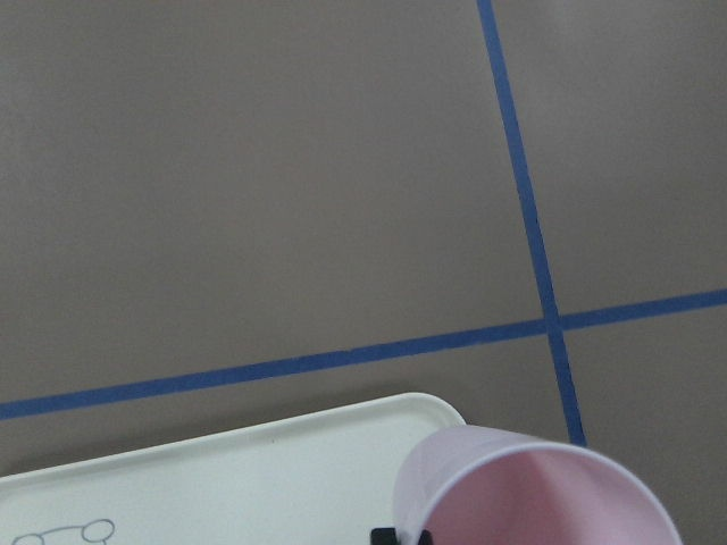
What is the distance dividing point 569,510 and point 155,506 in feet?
0.781

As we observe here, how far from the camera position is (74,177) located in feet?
1.146

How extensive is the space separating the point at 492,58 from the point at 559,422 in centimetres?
25.1

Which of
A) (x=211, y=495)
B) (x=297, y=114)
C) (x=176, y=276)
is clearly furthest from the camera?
(x=297, y=114)

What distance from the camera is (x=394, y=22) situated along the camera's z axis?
375 mm

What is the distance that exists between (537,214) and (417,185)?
0.083m

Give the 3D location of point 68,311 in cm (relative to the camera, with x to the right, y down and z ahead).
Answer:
(-18.6, 2.3, 33.3)

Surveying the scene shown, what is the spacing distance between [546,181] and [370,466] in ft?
0.717

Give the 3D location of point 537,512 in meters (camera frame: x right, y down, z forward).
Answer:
(0.063, 0.086, 0.192)

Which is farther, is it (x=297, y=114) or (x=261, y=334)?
(x=297, y=114)

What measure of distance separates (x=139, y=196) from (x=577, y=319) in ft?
0.974

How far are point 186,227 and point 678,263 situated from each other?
12.79 inches

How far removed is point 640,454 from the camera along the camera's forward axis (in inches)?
12.85

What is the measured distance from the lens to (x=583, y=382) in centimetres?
33.3

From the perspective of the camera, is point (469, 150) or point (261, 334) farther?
point (469, 150)

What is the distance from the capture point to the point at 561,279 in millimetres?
345

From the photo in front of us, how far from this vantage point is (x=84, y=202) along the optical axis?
346mm

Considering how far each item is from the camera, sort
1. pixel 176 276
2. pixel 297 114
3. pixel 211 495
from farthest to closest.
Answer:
pixel 297 114 > pixel 176 276 > pixel 211 495

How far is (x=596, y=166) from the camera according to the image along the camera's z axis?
1.181ft

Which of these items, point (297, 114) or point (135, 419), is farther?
point (297, 114)

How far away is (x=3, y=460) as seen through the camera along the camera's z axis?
31.5 centimetres

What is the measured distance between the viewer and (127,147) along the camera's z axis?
35.4 cm

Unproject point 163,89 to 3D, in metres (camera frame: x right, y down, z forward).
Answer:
(-0.138, -0.128, 0.362)
